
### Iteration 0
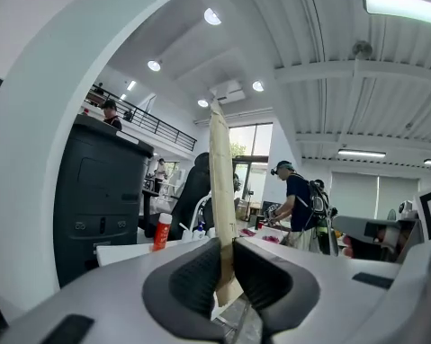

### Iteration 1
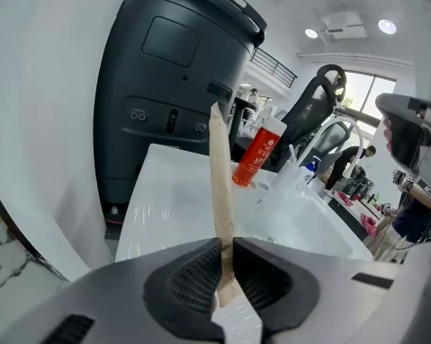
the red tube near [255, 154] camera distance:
0.3 metres
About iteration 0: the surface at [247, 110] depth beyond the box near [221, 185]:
5.1 metres
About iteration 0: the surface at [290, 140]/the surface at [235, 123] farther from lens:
The surface at [235, 123]
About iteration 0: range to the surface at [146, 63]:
4.1 metres
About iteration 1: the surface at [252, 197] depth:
0.4 metres
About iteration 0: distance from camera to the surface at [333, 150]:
2.9 metres
